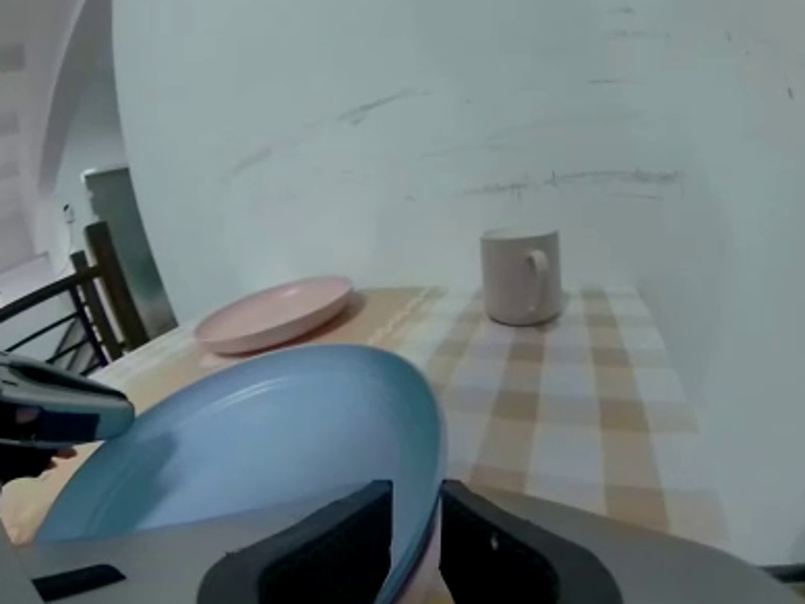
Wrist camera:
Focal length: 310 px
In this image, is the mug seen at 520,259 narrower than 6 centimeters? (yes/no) no
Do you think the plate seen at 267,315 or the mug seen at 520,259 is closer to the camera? The mug, by the look of it.
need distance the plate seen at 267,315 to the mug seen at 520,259 Roughly 42.1 centimeters in a straight line.
